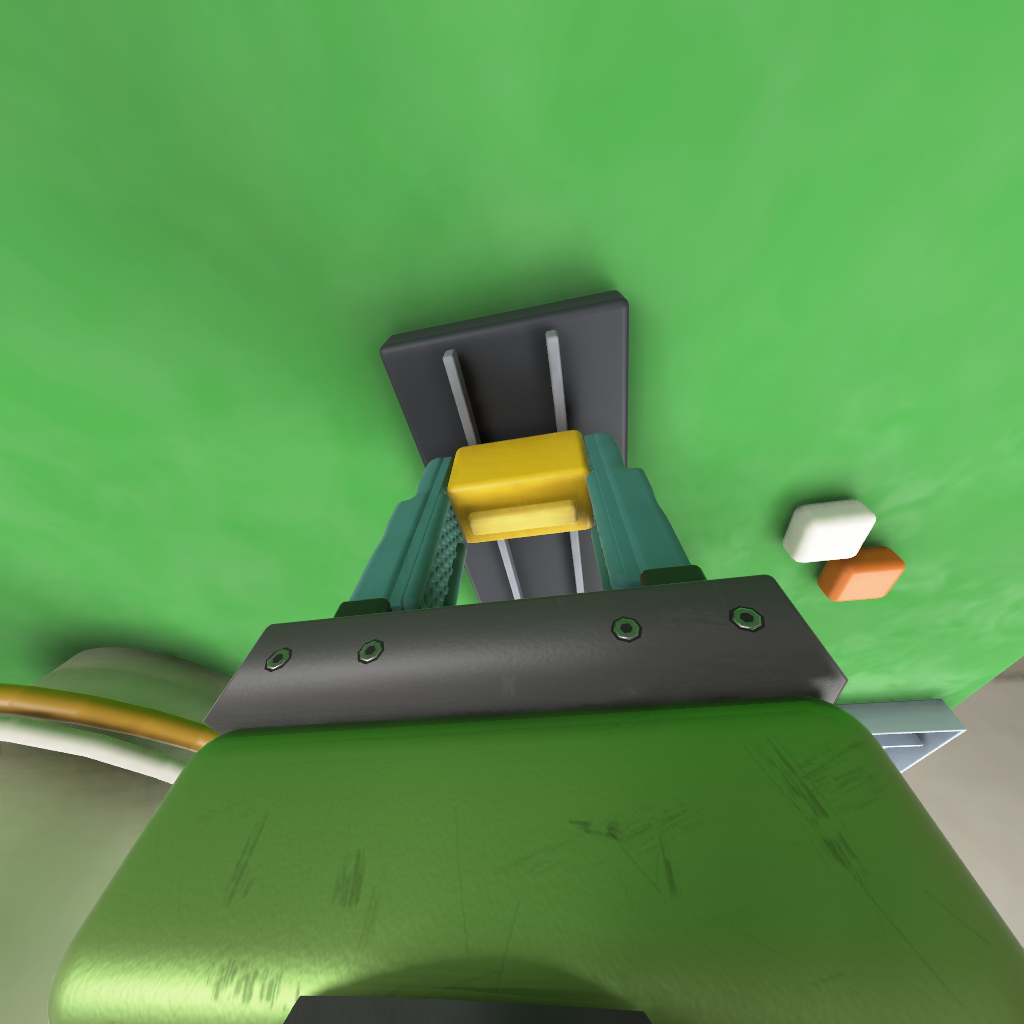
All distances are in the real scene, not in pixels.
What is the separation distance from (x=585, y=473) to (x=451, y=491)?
46 mm

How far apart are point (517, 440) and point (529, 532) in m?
0.036

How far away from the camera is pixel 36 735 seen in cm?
21.4

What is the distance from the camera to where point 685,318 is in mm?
143

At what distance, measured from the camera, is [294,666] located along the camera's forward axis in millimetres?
66

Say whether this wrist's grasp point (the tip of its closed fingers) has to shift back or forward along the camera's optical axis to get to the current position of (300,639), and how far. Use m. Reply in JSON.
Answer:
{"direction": "back", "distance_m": 0.082}

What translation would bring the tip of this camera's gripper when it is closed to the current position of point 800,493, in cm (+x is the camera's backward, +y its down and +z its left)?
(-4.3, 0.5, -14.5)

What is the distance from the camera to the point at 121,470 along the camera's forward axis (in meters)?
0.195

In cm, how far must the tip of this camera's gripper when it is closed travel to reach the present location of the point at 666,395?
7.3

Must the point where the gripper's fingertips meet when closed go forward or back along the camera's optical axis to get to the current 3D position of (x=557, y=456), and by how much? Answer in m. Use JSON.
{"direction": "back", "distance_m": 0.021}

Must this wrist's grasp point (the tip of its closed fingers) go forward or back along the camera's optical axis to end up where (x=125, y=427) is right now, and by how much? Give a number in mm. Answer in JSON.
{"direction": "forward", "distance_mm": 26}

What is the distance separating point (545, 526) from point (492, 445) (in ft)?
0.129

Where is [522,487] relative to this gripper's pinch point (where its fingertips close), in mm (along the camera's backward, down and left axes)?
(26, 6, 1)

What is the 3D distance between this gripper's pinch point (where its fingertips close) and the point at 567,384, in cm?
3.9

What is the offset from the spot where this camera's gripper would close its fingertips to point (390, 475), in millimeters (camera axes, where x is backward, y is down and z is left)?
(-41, -4, 67)

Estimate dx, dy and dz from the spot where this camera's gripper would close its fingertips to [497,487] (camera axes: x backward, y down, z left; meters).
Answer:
(0.025, 0.006, 0.009)

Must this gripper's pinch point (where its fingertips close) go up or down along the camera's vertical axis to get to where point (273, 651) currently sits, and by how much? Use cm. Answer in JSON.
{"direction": "down", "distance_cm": 4.0}

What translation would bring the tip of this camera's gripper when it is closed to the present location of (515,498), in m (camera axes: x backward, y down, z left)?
(0.023, 0.010, 0.003)

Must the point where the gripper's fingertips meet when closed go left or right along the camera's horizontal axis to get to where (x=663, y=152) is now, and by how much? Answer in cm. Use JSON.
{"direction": "right", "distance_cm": 4.1}

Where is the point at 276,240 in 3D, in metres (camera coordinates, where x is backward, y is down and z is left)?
(-0.130, -0.094, 0.081)
